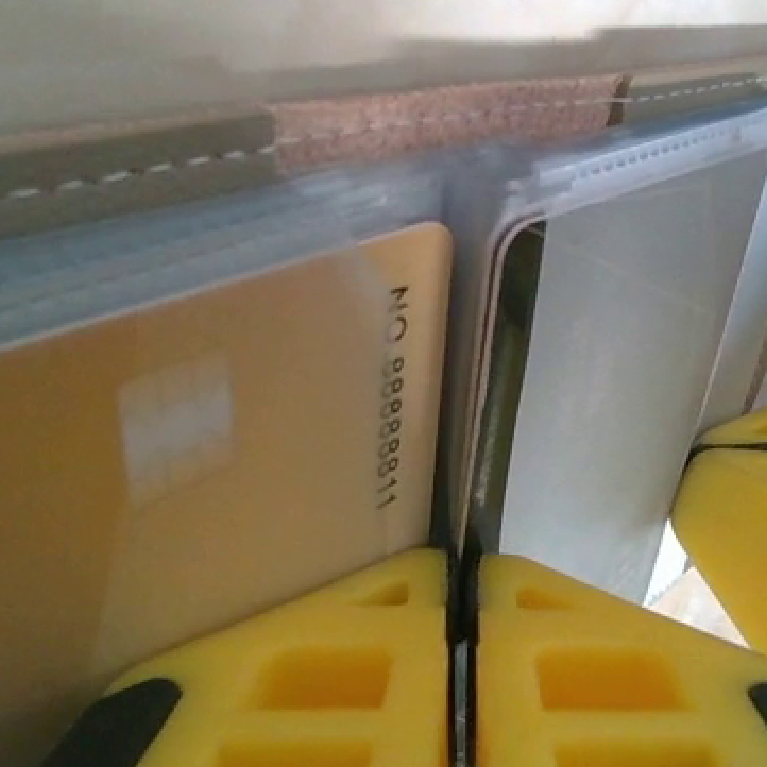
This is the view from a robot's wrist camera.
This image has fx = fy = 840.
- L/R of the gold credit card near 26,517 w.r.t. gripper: left
